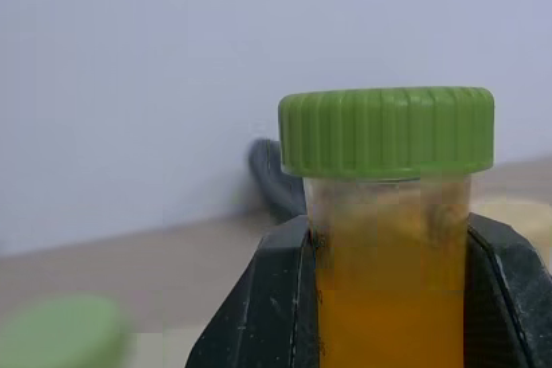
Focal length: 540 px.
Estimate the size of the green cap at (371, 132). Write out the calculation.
True span ≈ 3.1 cm
Edges: (280, 132), (492, 132)
Span in pixels = 492 − 280 = 212 px
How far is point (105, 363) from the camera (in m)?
0.141
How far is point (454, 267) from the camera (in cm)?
7.9
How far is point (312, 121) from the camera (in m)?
0.074
